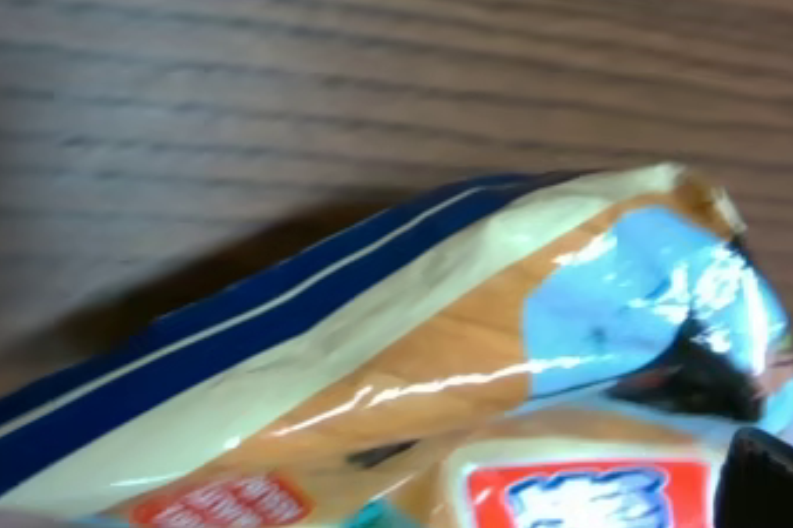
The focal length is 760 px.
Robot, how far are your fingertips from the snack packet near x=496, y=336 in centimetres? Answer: 3.4
